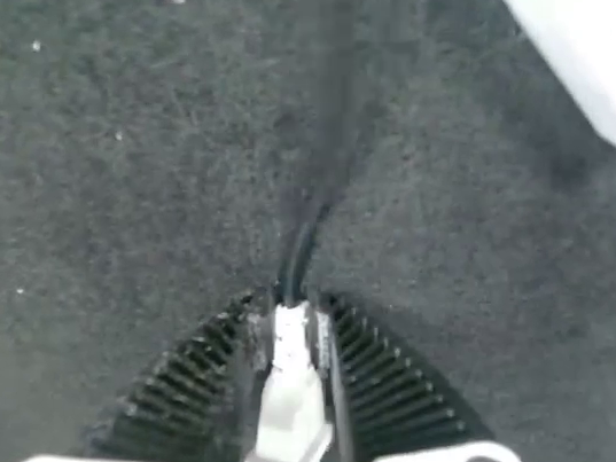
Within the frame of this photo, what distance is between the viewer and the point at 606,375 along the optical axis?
13.0 cm

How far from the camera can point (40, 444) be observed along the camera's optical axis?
13.9 centimetres

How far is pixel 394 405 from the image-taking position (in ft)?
0.30

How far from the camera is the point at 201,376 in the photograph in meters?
0.10

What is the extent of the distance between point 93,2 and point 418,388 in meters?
0.09

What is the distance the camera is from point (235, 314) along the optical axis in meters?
0.11

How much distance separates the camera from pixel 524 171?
105 millimetres

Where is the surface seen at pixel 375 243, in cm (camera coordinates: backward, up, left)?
(-11.3, -0.3, -1.5)

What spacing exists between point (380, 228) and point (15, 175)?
75mm

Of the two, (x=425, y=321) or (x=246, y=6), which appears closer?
(x=246, y=6)

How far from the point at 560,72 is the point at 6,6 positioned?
0.321 ft

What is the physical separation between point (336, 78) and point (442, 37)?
0.066ft

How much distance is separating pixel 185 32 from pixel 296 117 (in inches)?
0.97

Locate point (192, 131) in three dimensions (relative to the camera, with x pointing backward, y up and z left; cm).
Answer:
(-10.1, 1.9, 2.2)

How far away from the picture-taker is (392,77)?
3.81 inches

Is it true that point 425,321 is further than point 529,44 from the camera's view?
Yes

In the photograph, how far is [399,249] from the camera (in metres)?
0.11

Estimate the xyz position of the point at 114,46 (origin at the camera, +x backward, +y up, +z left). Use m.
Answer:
(-0.094, 0.033, 0.035)

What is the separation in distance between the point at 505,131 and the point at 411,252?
0.03 m

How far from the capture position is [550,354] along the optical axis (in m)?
0.13
